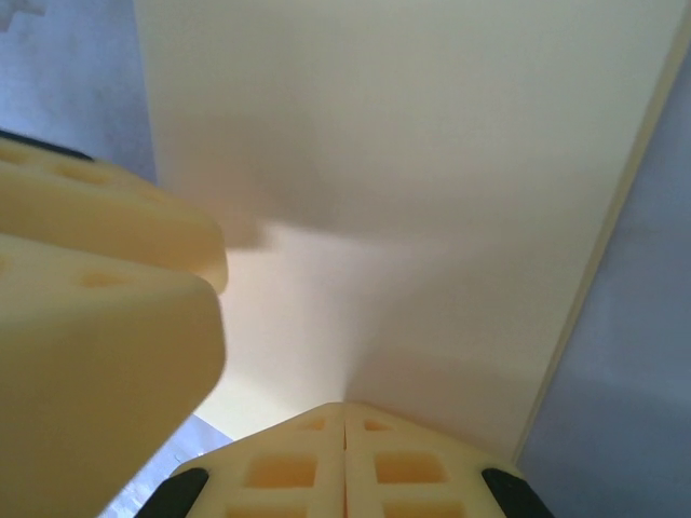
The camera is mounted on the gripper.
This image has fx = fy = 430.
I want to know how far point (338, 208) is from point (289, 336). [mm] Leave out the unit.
34
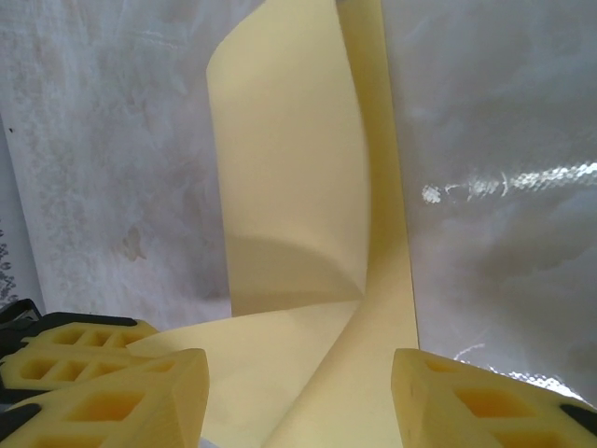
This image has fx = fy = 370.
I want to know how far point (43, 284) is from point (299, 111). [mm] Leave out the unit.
660
